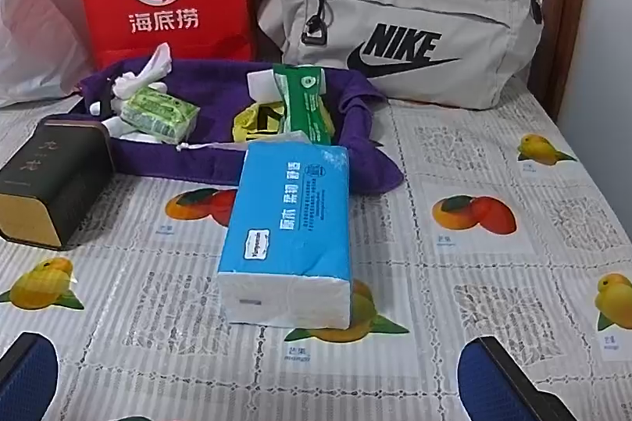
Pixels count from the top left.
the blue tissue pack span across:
8cm.
